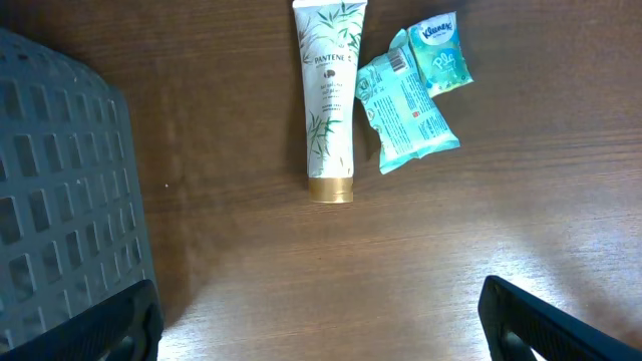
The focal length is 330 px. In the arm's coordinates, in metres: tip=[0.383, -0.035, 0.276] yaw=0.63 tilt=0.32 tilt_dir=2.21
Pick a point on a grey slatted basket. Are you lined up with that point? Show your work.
Grey slatted basket: pixel (74, 244)
Where the gripper would land: (321, 183)
Error right in the picture ~ -0.185 m
Error up in the picture ~ -0.035 m
Picture right, in the arm's axes = (cos(yaw), sin(yaw)) = (cos(0.63), sin(0.63)) = (0.808, 0.589)
Picture up, in the arm's axes = (-sin(yaw), cos(yaw)) = (-0.589, 0.808)
Move = error right * picture right + error up * picture up = -0.185 * (0.808, 0.589) + (-0.035) * (-0.589, 0.808) = (-0.129, -0.137) m
New position = tip + move = (0.383, -0.035) + (-0.129, -0.137) = (0.254, -0.172) m
Distance to move = sqrt((-0.129)**2 + (-0.137)**2) = 0.188 m
Lined up (within 0.02 m)? 0.188 >= 0.02, so no
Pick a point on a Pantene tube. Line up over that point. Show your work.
Pantene tube: pixel (328, 18)
Where the gripper would land: (321, 183)
Error right in the picture ~ 0.004 m
Error up in the picture ~ 0.165 m
Picture right, in the arm's axes = (cos(yaw), sin(yaw)) = (cos(0.63), sin(0.63)) = (0.808, 0.589)
Picture up, in the arm's axes = (-sin(yaw), cos(yaw)) = (-0.589, 0.808)
Move = error right * picture right + error up * picture up = 0.004 * (0.808, 0.589) + 0.165 * (-0.589, 0.808) = (-0.094, 0.136) m
New position = tip + move = (0.383, -0.035) + (-0.094, 0.136) = (0.289, 0.101) m
Distance to move = sqrt((-0.094)**2 + 0.136**2) = 0.165 m
Lined up before the move (within 0.02 m)? 0.165 >= 0.02, so no
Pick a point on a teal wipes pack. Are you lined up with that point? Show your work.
Teal wipes pack: pixel (406, 120)
Where the gripper would land: (321, 183)
Error right in the picture ~ 0.085 m
Error up in the picture ~ 0.063 m
Picture right, in the arm's axes = (cos(yaw), sin(yaw)) = (cos(0.63), sin(0.63)) = (0.808, 0.589)
Picture up, in the arm's axes = (-sin(yaw), cos(yaw)) = (-0.589, 0.808)
Move = error right * picture right + error up * picture up = 0.085 * (0.808, 0.589) + 0.063 * (-0.589, 0.808) = (0.032, 0.101) m
New position = tip + move = (0.383, -0.035) + (0.032, 0.101) = (0.415, 0.066) m
Distance to move = sqrt(0.032**2 + 0.101**2) = 0.106 m
Lined up (within 0.02 m)? 0.106 >= 0.02, so no
